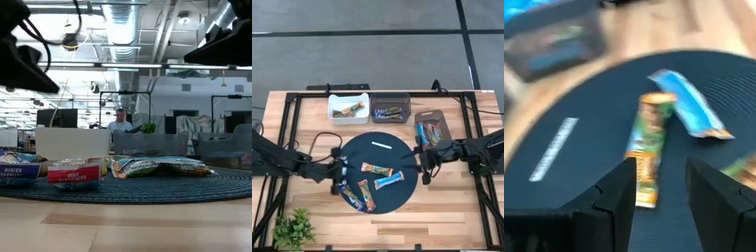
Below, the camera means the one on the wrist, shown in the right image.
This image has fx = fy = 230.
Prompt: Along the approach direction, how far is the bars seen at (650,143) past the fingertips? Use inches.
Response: 4.7 in

